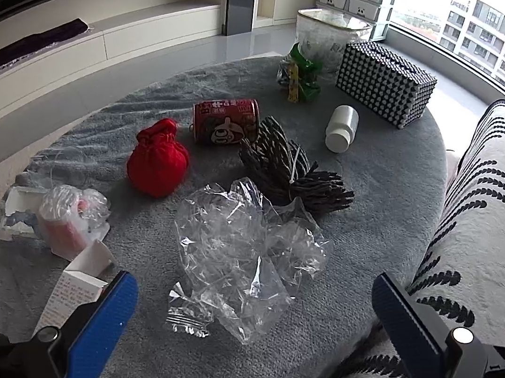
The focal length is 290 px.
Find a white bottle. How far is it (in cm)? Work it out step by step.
Location: (342, 128)
Endpoints: (328, 123), (355, 135)
Span in pixels = √((355 − 328)² + (135 − 123)²) = 30 px
Actual span ≈ 4.5 cm
Distance = focal length × actual span / span in pixels = 290 × 4.5 / 30 = 43.5 cm
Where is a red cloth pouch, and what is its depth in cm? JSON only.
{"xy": [158, 163], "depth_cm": 31.3}
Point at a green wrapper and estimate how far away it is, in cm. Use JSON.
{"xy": [300, 74], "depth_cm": 48.6}
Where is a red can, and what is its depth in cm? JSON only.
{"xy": [226, 121], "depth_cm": 37.9}
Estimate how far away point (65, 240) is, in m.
0.250
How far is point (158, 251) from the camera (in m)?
0.293
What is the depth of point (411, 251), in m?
0.317
